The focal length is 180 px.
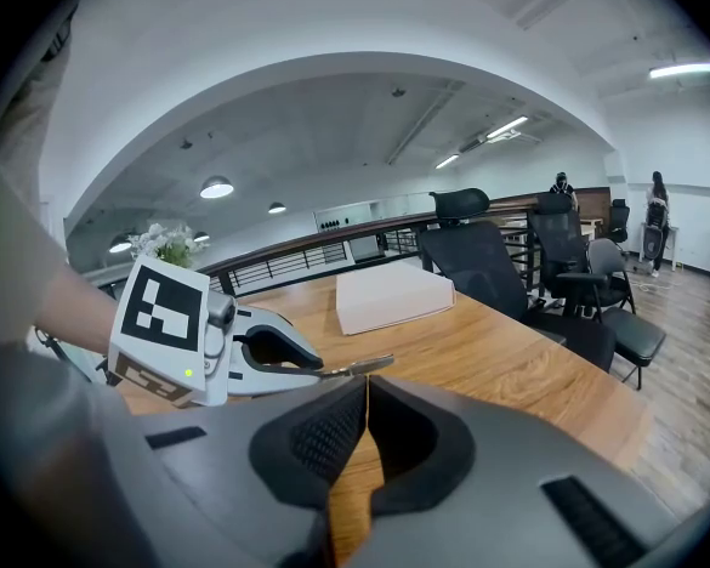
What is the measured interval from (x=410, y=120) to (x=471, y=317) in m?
5.036

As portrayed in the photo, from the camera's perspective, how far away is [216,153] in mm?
2932

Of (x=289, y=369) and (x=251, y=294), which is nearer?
(x=289, y=369)

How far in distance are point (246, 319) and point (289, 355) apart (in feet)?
0.207

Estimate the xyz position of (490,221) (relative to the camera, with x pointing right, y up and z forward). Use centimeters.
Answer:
(77.0, 36.2, 85.9)

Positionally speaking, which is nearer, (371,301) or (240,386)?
(240,386)

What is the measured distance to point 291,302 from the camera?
0.640 meters

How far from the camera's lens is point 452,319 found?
32.0 centimetres

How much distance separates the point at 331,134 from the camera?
3.627m

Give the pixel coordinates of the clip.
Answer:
[365,362]

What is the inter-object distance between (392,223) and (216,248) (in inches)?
258.66

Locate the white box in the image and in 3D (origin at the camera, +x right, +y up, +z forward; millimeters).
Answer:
(395,296), at (76, -24, 340)

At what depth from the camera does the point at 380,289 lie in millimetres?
389

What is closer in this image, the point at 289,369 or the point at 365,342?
the point at 289,369

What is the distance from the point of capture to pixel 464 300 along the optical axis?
0.376 meters

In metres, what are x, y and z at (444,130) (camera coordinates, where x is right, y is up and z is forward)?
(2.223, 3.947, 3.544)

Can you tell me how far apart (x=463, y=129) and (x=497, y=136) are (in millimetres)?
926

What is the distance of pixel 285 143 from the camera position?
3555 mm

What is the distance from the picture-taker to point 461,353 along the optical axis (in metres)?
0.230
